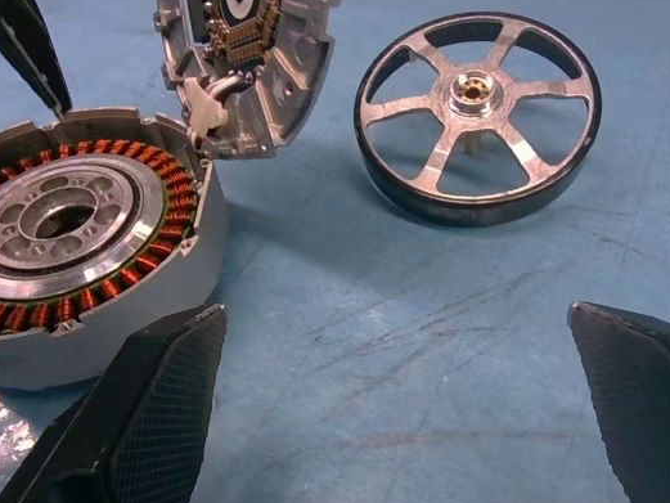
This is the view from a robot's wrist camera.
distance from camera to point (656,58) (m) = 0.24
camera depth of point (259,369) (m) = 0.15
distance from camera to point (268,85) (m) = 0.14
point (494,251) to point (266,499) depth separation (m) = 0.05
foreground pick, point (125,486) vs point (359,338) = point (125,486)
